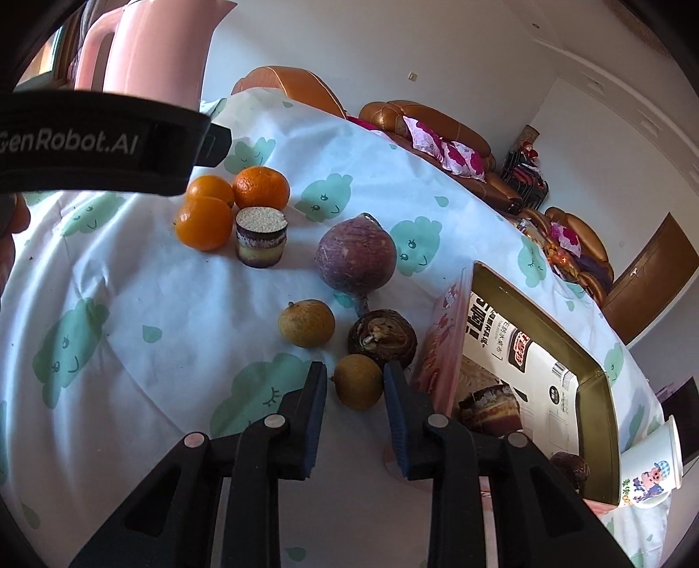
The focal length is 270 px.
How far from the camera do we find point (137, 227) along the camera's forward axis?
5.36 inches

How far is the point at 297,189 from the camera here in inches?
9.34

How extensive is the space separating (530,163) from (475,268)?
4.151 meters

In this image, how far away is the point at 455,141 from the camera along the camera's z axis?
7.883 feet

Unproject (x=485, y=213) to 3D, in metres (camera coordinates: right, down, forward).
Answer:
(0.128, -0.084, 0.227)

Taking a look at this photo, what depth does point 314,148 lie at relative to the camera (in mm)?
239

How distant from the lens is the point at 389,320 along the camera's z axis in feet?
0.482

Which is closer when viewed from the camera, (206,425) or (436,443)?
(436,443)

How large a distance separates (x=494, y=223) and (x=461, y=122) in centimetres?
341.3

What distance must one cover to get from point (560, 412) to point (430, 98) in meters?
3.124

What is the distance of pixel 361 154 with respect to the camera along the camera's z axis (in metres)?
0.242

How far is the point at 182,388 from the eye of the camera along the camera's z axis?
0.101 metres

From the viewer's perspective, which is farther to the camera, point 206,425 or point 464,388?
point 464,388

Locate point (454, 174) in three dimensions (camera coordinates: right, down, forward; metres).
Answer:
(0.927, -1.159, 2.133)

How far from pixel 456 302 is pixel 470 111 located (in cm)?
358.8

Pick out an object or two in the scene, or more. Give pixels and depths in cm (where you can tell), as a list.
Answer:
- small round cake (261, 236): 14.8 cm
- purple round fruit (356, 254): 14.6 cm
- pink tin box (441, 337): 14.7 cm
- white cartoon cup (651, 472)
- dark brown fruit (382, 339): 13.7 cm

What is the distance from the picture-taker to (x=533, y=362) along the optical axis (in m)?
0.199

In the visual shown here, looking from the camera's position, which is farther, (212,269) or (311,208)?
(311,208)
